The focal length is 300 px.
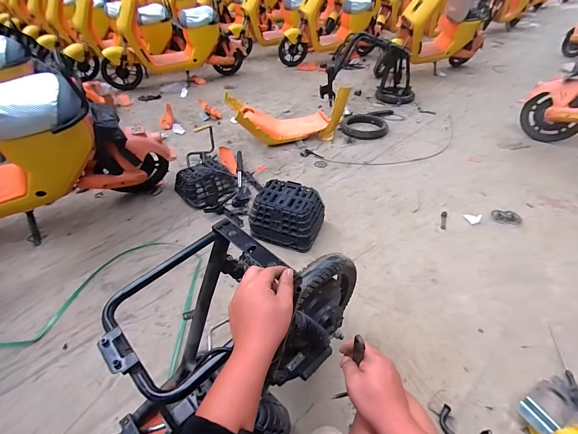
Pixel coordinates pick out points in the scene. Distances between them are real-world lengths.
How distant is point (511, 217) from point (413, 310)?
33.15 inches

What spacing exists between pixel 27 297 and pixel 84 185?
1.950 feet

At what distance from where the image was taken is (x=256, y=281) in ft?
1.415

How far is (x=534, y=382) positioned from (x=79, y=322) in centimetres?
155.7

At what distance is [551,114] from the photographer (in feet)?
6.585

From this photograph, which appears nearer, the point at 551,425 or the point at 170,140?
the point at 551,425

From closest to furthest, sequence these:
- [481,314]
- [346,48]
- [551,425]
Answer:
[551,425], [481,314], [346,48]

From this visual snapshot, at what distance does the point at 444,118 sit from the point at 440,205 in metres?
1.204

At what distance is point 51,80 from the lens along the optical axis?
1.236m

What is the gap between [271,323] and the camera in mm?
387

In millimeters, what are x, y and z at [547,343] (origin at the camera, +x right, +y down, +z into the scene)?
(894, 436, 1041)

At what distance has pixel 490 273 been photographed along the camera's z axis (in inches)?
50.54

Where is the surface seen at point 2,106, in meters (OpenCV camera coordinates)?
(-1.045, -0.404, 1.095)

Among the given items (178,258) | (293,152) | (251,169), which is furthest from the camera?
(293,152)

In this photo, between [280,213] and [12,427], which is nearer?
[12,427]

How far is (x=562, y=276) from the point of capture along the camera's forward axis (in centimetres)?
124.3

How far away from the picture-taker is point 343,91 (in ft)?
6.915

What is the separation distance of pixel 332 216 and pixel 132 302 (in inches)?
39.48

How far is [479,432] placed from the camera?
0.861 meters

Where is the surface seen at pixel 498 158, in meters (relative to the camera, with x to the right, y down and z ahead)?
(1.394, -0.386, 2.000)

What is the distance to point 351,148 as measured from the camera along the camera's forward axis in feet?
7.108

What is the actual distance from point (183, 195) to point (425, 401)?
4.735ft

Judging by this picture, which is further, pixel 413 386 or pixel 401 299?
pixel 401 299
